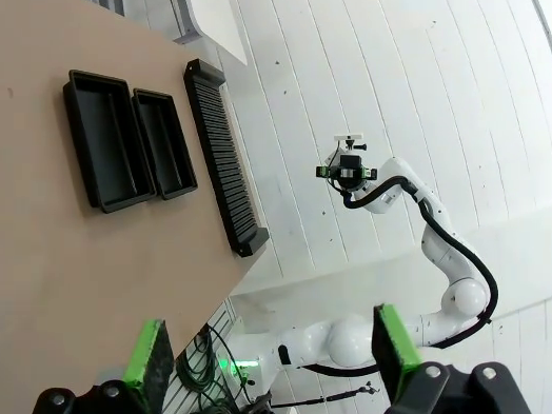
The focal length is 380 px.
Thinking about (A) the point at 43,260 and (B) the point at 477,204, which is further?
(B) the point at 477,204

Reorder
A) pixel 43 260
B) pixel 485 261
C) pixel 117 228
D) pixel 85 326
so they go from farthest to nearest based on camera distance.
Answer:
pixel 485 261 > pixel 117 228 > pixel 85 326 > pixel 43 260

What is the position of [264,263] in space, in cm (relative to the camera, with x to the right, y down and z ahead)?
(-6.4, 32.6, 216.7)

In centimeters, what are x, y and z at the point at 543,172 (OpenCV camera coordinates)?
(146.9, -18.7, 173.0)

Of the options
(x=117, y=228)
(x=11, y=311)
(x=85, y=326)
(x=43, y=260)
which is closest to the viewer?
(x=11, y=311)

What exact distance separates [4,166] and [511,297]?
7.216 feet

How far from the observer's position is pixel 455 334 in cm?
89.4

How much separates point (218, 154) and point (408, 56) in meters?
1.45

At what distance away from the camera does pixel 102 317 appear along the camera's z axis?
0.41 m

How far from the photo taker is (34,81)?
0.38 m

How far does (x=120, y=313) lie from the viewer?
1.469 ft

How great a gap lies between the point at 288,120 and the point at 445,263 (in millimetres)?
1359

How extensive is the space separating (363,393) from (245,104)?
189.0cm

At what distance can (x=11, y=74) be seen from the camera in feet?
1.11

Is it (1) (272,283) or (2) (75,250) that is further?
(1) (272,283)

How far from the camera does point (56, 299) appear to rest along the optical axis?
350 millimetres

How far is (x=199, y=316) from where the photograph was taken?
0.65 meters

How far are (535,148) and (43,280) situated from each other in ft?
7.21

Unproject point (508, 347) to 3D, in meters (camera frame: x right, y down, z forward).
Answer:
(1.384, 0.845, 1.874)

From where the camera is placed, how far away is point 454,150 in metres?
1.85

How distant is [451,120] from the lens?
72.26 inches

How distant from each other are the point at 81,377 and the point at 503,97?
7.032ft

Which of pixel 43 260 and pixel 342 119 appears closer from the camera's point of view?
pixel 43 260
